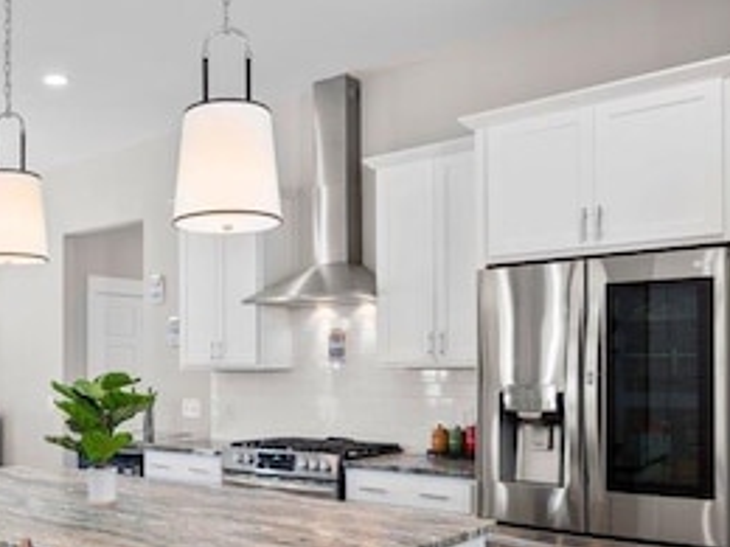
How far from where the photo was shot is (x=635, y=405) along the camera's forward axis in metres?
3.48

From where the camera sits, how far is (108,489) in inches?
104

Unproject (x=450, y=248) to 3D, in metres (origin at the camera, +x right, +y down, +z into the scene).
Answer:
(0.37, -0.11, 4.35)

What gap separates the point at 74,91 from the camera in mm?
4904

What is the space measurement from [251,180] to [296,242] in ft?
9.32

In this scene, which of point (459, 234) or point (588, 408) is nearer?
point (588, 408)

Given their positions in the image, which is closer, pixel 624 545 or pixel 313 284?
pixel 624 545

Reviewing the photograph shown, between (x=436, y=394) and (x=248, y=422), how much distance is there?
1292mm

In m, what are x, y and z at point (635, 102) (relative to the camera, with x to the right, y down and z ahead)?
(0.97, -0.62, 3.66)

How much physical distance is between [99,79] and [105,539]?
3327mm

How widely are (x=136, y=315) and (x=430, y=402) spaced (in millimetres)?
3471

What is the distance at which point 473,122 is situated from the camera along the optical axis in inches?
157

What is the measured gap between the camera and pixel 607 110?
12.2 feet

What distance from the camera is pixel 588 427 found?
11.5ft

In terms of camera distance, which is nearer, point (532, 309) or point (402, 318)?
point (532, 309)

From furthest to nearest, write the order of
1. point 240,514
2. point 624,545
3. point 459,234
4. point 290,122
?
1. point 290,122
2. point 459,234
3. point 624,545
4. point 240,514

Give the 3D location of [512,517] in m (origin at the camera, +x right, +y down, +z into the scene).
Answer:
(0.57, 0.99, 3.63)

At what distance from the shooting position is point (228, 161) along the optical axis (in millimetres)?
2328

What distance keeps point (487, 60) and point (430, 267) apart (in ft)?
3.62

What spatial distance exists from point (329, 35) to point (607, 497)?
2.49m

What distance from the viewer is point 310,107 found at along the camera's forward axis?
5277 mm

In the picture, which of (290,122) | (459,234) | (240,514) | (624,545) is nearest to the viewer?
(240,514)

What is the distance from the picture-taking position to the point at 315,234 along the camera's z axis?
4.92 m
